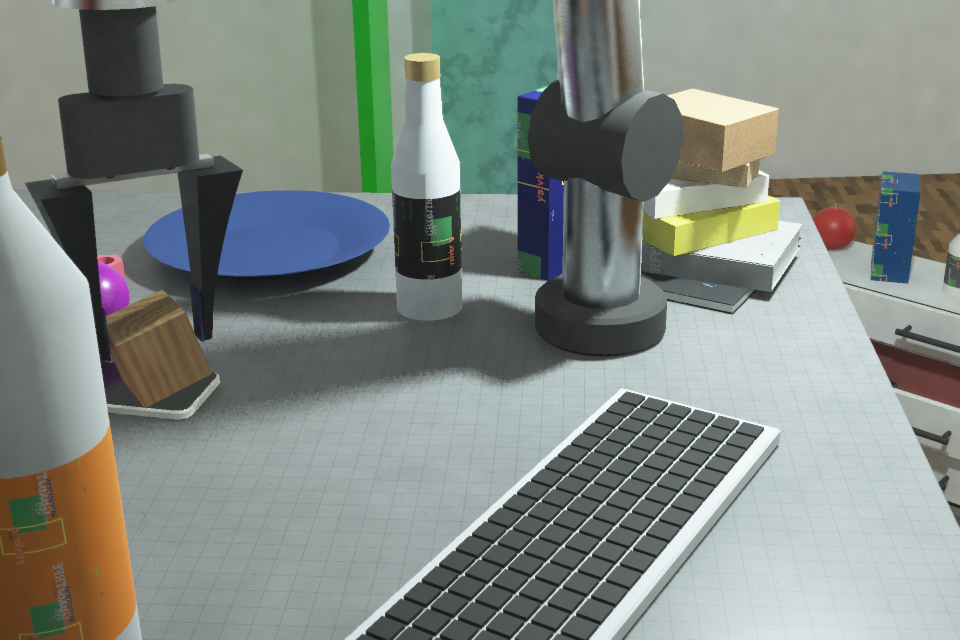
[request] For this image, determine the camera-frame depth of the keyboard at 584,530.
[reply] 824 mm
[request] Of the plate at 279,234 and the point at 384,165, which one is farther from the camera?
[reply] The point at 384,165
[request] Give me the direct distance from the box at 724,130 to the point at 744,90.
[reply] 3059 mm
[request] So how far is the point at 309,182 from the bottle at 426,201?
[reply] 3075 mm
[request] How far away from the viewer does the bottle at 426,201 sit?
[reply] 1113 mm
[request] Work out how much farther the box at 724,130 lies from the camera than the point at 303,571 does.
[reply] 332 mm
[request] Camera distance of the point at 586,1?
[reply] 974 mm
